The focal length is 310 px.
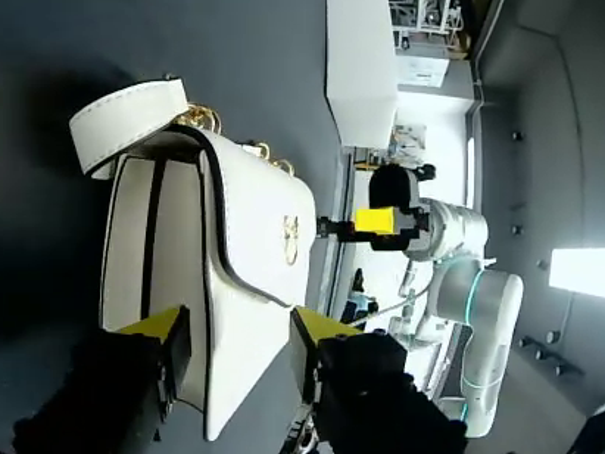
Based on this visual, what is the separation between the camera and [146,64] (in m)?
0.129

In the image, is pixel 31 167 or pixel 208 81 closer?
pixel 31 167

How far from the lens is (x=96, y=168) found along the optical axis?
0.281 feet

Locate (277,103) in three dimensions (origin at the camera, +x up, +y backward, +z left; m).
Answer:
(0.139, -0.333, 0.025)

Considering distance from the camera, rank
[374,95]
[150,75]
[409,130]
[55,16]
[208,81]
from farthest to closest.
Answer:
1. [409,130]
2. [374,95]
3. [208,81]
4. [150,75]
5. [55,16]

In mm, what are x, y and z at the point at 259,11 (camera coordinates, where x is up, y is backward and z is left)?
(215, -257, 33)

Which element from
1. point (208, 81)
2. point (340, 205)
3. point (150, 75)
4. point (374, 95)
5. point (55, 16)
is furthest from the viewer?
point (340, 205)

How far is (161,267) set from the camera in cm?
11.7

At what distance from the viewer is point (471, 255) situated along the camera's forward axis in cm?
50.0

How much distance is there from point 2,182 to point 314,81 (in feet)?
1.682

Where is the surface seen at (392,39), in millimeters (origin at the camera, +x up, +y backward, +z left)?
(398, -576, -218)

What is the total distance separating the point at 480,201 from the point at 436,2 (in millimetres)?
3227

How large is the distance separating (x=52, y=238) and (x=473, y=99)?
578.0cm

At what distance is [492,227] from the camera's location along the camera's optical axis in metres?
4.463

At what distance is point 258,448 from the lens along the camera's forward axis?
0.480 metres

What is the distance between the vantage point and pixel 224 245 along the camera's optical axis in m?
0.116

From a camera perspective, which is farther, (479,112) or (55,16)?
(479,112)

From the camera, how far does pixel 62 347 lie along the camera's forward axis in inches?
3.90

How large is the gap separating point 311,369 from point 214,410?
57 mm

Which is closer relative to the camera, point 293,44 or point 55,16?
point 55,16

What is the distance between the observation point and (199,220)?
115 millimetres

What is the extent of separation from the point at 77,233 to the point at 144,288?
0.038 meters

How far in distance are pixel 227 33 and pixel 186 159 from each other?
0.490 ft
